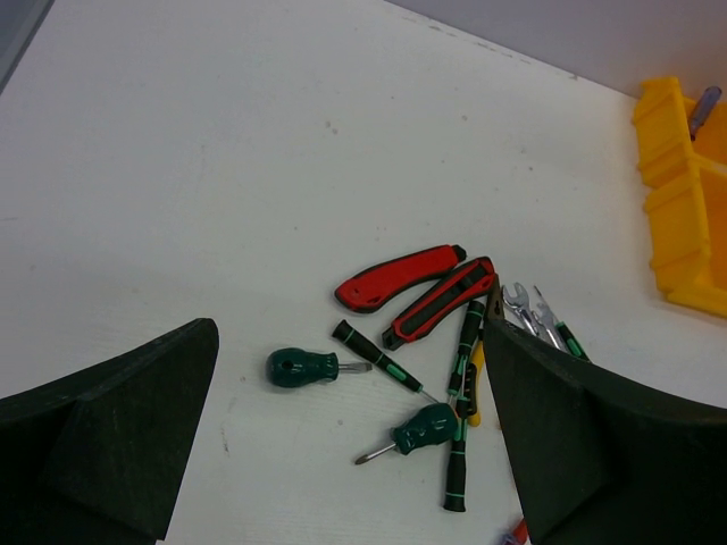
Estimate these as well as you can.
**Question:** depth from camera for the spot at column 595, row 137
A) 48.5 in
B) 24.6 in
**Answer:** B

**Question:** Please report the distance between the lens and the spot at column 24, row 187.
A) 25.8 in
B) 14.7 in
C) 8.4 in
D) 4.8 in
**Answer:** B

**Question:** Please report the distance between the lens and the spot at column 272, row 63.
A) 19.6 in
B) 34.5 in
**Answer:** A

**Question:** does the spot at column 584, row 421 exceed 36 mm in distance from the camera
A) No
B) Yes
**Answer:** B

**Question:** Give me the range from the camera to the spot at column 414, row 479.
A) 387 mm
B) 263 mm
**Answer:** A

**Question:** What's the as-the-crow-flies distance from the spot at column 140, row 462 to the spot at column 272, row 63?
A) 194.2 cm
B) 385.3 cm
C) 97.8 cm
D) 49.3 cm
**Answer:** D

